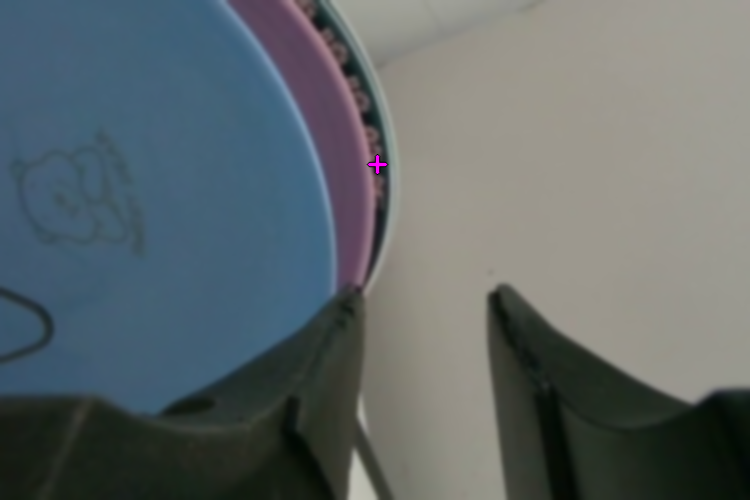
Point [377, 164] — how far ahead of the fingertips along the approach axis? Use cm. To be level with point [377, 164], the gripper must still advance 6.8 cm.
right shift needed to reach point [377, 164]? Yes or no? no
